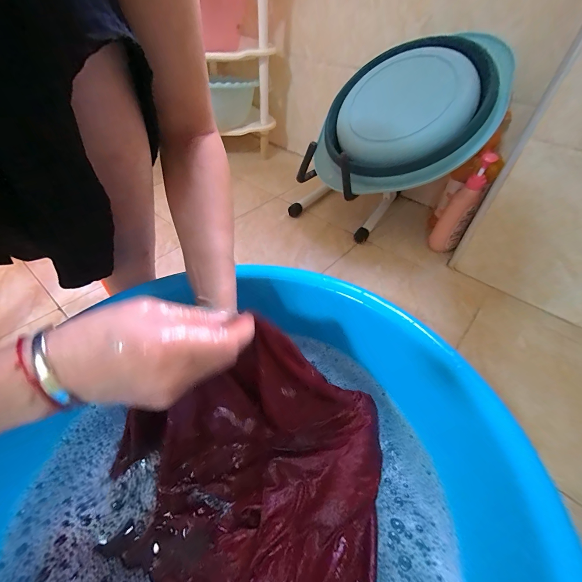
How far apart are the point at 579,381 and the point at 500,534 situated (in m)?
0.381

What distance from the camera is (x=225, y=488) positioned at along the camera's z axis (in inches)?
11.26

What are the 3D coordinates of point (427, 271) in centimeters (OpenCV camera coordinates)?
(31.5, -4.5, 68.1)

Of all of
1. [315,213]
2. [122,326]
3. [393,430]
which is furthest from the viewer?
[315,213]

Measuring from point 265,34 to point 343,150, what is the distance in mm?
450

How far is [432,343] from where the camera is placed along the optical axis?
330 mm

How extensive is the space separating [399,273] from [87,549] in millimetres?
652

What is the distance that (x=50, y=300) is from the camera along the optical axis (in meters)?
0.566

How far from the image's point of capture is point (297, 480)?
0.290 m

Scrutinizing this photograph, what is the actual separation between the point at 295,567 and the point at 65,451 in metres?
0.267

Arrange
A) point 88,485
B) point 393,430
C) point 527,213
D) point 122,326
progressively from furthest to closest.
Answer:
point 527,213
point 393,430
point 88,485
point 122,326

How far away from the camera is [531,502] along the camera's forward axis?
0.750 ft

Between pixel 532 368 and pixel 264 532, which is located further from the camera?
pixel 532 368

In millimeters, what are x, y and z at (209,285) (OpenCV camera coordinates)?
(-85, -6, 309)

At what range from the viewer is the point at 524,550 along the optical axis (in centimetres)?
23.1

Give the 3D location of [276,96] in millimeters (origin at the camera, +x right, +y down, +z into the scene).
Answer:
(-51, -684, 1036)

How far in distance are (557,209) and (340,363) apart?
0.484 m

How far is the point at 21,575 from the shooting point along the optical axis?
0.253 metres

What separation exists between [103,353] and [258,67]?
0.971 metres

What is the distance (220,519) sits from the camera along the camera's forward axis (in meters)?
0.281

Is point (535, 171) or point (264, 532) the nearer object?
point (264, 532)

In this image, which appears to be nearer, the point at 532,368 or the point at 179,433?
the point at 179,433

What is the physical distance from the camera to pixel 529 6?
21.06 inches
